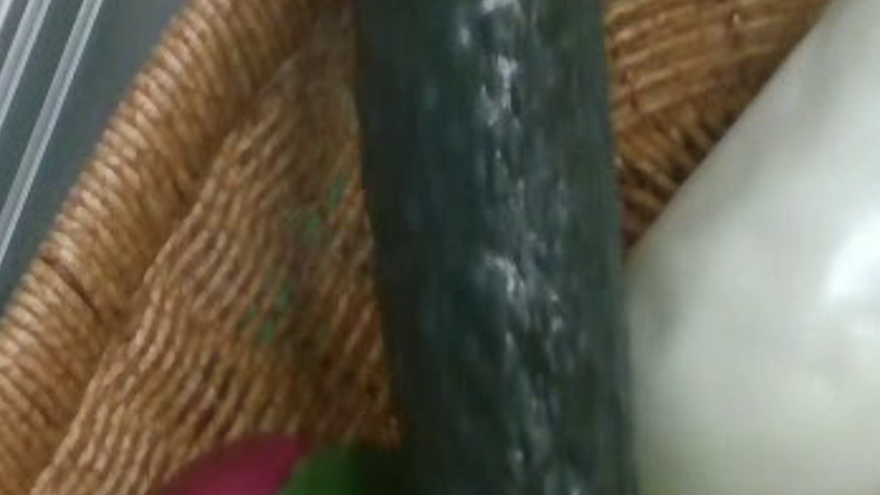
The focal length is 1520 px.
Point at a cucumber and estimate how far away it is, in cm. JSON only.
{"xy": [479, 3], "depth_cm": 21.5}
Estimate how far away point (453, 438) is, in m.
0.222
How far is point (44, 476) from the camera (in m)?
0.259
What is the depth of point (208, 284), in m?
0.276
